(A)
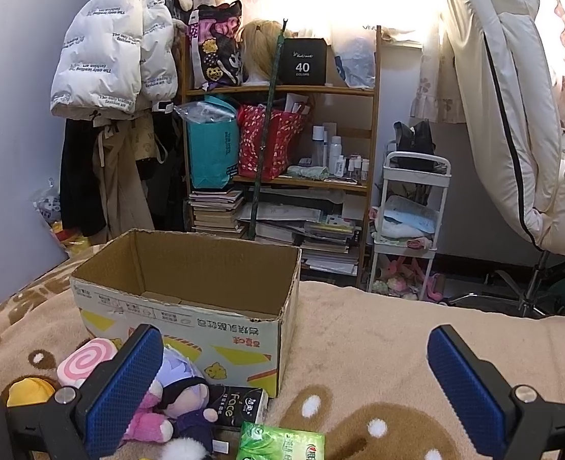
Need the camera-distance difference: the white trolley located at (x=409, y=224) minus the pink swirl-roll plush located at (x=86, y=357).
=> Estimated 62.3 centimetres.
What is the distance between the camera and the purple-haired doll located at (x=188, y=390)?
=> Roughly 24.6 centimetres from the viewpoint.
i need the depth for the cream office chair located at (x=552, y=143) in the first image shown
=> Its depth is about 45.0 centimetres.
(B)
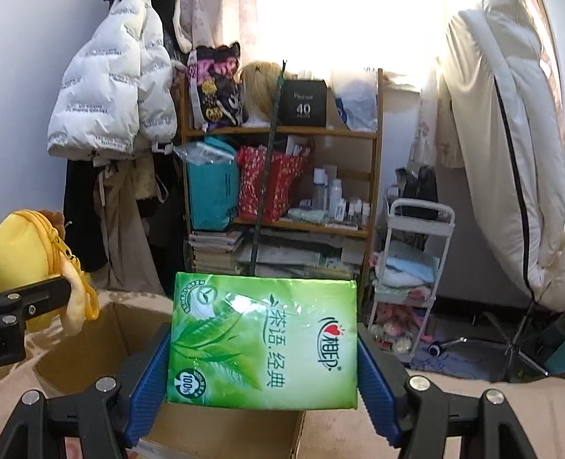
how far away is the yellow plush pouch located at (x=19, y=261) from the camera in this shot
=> Somewhere near 10.9 centimetres.
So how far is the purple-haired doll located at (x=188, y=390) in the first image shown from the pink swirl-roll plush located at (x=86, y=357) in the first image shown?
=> Around 12.8 centimetres.
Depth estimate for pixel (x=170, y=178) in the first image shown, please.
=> Estimated at 125.5 centimetres.
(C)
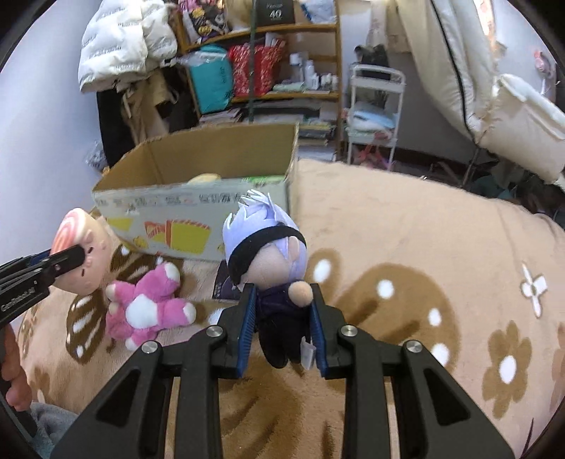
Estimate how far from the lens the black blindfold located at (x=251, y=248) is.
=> The depth is 11.3 centimetres.
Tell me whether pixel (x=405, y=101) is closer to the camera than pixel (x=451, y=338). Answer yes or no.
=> no
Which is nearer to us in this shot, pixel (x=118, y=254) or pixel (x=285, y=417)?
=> Pixel (x=285, y=417) is closest.
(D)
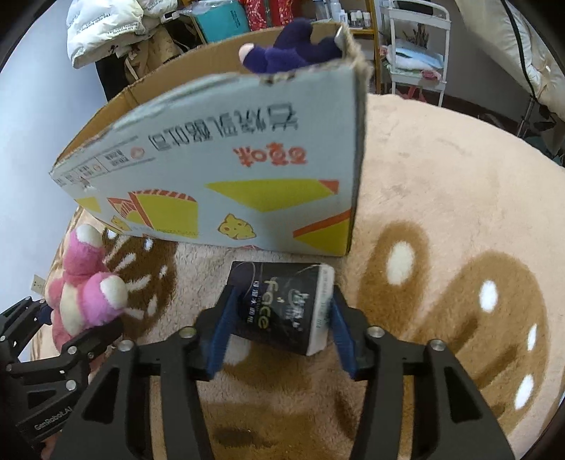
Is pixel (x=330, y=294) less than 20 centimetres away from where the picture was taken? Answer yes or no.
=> yes
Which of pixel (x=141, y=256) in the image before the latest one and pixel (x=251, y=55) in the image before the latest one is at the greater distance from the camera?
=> Pixel (x=251, y=55) in the image before the latest one is further.
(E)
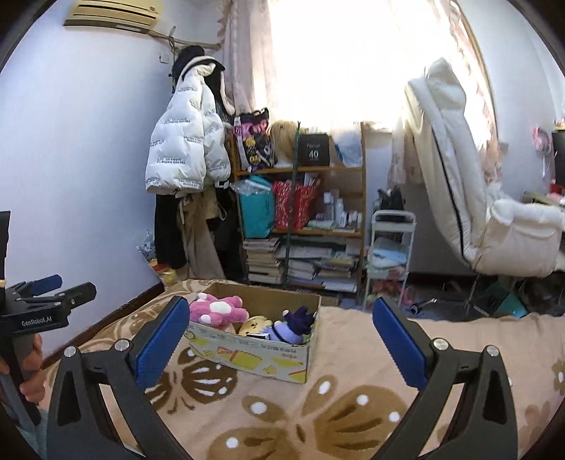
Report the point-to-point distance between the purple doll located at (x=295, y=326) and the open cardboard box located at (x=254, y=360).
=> My estimate is 9.3 centimetres.
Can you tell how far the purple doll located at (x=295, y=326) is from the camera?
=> I'd say 35.7 centimetres.
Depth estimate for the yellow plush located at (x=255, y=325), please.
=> 42.2 centimetres or so.
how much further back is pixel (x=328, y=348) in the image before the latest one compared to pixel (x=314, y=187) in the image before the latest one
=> Roughly 3.1 centimetres farther from the camera.
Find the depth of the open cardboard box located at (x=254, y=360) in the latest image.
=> Its depth is about 32.7 centimetres.
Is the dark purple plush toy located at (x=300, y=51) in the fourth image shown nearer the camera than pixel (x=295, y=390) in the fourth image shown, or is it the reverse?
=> The dark purple plush toy located at (x=300, y=51) in the fourth image shown sits closer.
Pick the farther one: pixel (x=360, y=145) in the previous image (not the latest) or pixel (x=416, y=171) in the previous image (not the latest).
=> Farther: pixel (x=416, y=171) in the previous image (not the latest)
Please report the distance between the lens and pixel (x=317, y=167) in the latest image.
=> Roughly 101.6 centimetres from the viewpoint.
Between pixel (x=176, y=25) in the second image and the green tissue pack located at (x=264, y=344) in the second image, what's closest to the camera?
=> Going with the green tissue pack located at (x=264, y=344) in the second image.
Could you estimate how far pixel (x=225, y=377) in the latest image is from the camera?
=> Somewhere near 34.2 centimetres.
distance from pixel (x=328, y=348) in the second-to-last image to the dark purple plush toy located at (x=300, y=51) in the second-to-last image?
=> 16.3 centimetres or so.
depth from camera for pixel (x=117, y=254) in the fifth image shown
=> 105.0 centimetres or so.
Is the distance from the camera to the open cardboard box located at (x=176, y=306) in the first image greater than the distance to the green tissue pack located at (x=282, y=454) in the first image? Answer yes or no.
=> yes
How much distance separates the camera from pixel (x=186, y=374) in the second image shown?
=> Around 8.7 centimetres.
